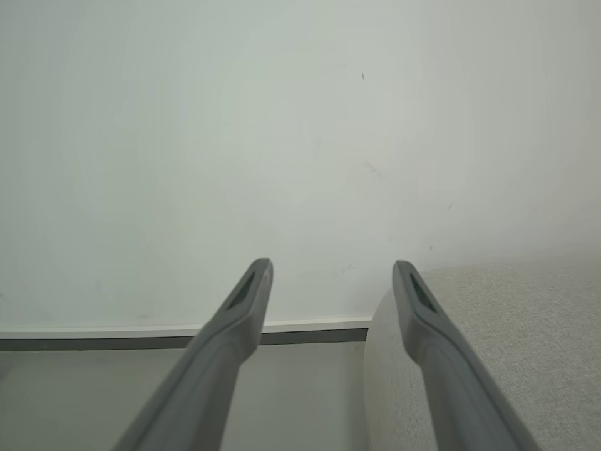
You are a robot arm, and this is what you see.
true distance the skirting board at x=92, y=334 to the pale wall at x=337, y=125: 77.3 centimeters
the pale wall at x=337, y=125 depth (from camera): 56.7 centimeters
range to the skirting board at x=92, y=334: 79.1 centimeters
